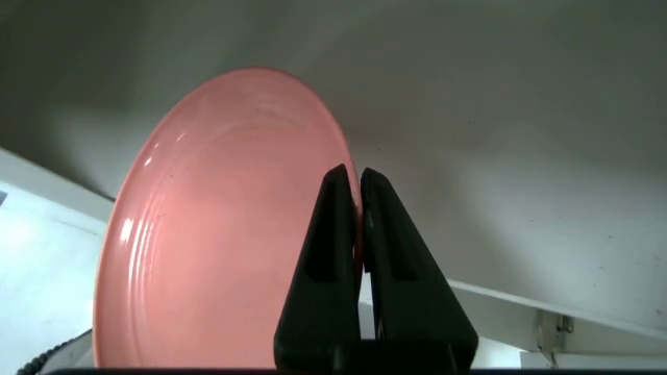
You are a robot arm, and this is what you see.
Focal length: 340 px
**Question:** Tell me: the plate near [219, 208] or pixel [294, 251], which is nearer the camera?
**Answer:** pixel [294, 251]

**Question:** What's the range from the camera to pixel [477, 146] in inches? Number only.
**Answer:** 7.9

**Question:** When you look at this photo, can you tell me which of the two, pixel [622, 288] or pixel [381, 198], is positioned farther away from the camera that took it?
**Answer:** pixel [622, 288]

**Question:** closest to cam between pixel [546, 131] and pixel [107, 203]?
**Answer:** pixel [546, 131]

